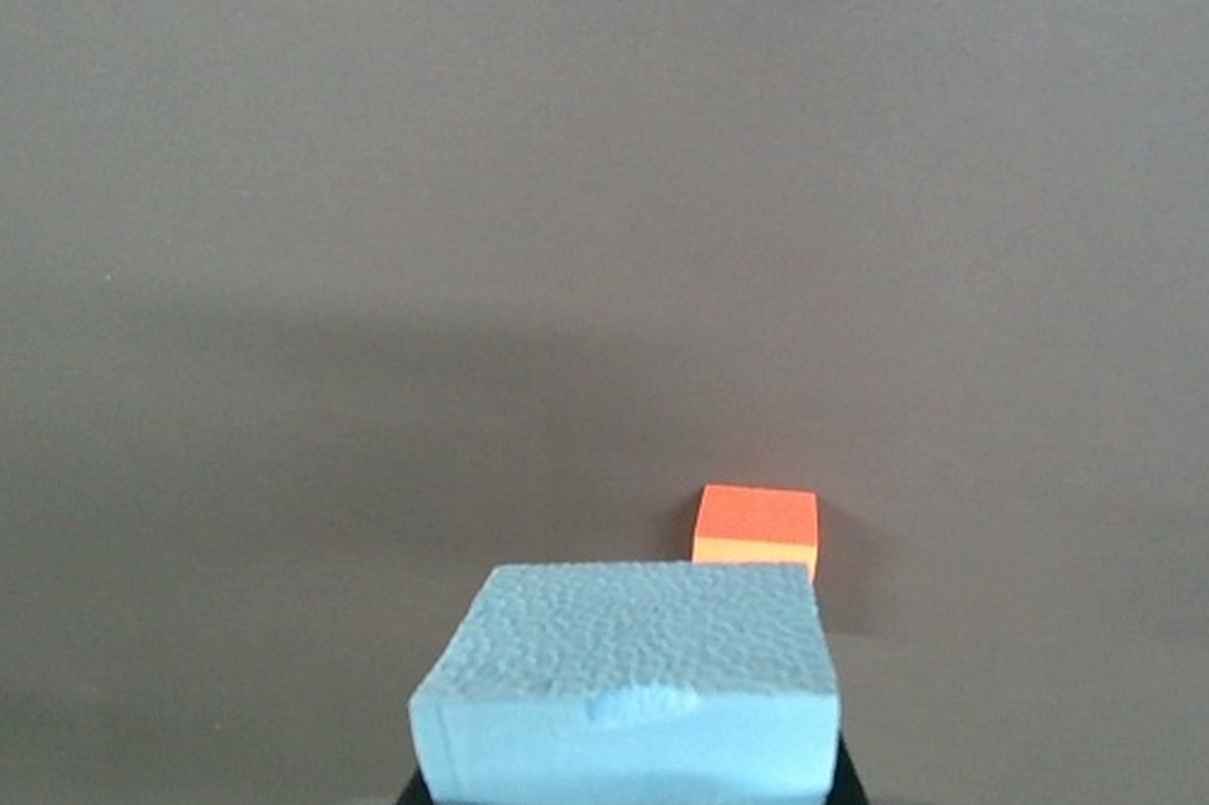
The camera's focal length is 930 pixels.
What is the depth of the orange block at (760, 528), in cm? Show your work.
Actual size ≈ 6.2 cm
Edges: (696, 521), (818, 536)
Size in the image = √((818 − 696)² + (536 − 521)²) = 123 px
Distance from the camera = focal length × actual size / size in the image = 930 × 6.2 / 123 = 46.9 cm
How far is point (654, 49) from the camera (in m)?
0.430
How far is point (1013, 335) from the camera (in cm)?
46.2
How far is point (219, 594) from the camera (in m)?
0.567
